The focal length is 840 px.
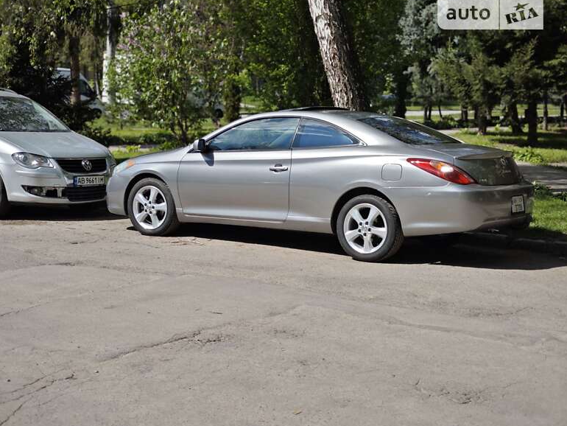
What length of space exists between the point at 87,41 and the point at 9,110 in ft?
76.1

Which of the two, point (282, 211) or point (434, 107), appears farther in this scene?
point (434, 107)

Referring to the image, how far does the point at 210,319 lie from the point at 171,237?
3.83 metres

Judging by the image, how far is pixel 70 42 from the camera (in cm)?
2786

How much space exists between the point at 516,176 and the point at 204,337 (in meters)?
4.16

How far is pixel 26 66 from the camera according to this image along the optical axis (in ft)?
61.2

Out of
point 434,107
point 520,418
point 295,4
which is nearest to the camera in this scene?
point 520,418

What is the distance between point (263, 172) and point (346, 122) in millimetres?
1019

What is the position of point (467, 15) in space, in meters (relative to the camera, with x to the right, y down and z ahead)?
(6.39, -6.86, 29.39)

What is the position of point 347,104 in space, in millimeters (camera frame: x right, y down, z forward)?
(942, -1588, 12348)

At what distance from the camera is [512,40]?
2504 cm

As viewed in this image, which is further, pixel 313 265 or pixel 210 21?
pixel 210 21

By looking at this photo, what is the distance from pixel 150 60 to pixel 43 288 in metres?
10.5

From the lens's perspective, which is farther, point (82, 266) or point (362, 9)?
point (362, 9)

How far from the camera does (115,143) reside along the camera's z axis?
2628cm

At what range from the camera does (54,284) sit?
721 centimetres

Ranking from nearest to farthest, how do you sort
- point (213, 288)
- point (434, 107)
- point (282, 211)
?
point (213, 288), point (282, 211), point (434, 107)

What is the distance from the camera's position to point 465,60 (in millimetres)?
30477

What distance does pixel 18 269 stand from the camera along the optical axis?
784 centimetres

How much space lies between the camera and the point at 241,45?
17783mm

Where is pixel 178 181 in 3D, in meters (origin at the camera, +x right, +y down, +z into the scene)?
(-1.18, -0.35, 9.52)

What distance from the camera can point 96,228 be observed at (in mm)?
10528

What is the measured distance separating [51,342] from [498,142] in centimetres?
2229
